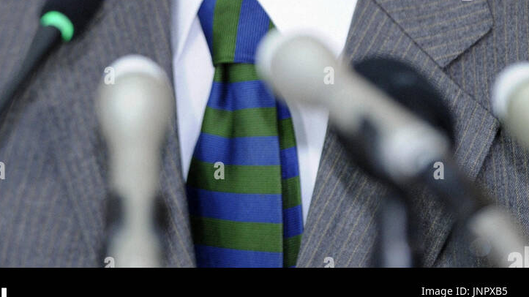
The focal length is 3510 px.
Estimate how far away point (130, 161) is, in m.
1.556
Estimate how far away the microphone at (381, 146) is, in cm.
150.5
